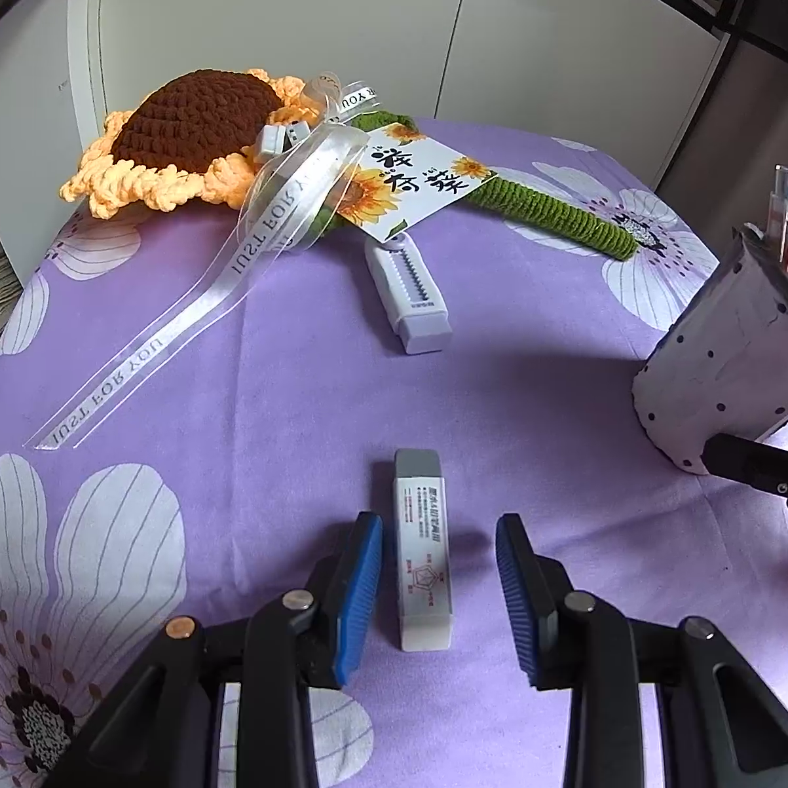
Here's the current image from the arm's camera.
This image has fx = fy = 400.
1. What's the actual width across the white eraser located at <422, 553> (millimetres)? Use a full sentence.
In reality, the white eraser located at <422, 553> is 16 millimetres wide.
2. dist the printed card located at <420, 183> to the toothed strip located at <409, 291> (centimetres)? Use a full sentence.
A string stretched from the printed card located at <420, 183> to the toothed strip located at <409, 291> would measure 8.6 centimetres.
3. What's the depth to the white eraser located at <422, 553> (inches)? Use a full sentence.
Relative to the camera, the white eraser located at <422, 553> sits at a depth of 4.6 inches.
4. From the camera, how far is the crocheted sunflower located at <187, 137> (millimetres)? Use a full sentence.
In camera coordinates, the crocheted sunflower located at <187, 137> has a depth of 158 millimetres.
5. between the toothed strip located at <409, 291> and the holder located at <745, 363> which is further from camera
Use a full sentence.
Looking at the toothed strip located at <409, 291> and the holder located at <745, 363>, the one further back is the toothed strip.
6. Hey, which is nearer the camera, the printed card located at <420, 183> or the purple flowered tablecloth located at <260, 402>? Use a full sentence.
Looking at the printed card located at <420, 183> and the purple flowered tablecloth located at <260, 402>, what sits nearer the lens is the purple flowered tablecloth.
